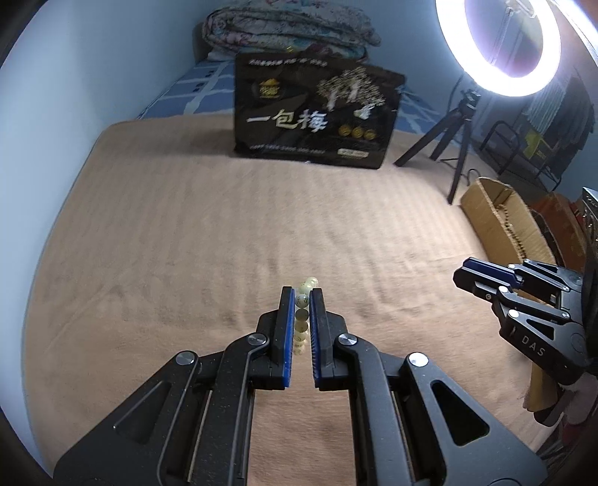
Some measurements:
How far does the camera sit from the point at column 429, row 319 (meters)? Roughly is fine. Approximately 0.21 meters.
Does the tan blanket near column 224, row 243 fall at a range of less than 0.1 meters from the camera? No.
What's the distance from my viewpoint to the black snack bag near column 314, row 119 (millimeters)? Approximately 294 millimeters.
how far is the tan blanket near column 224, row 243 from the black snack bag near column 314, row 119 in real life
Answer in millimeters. Approximately 207 millimeters.
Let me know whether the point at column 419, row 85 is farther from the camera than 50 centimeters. Yes.
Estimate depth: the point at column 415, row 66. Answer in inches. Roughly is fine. Approximately 46 inches.
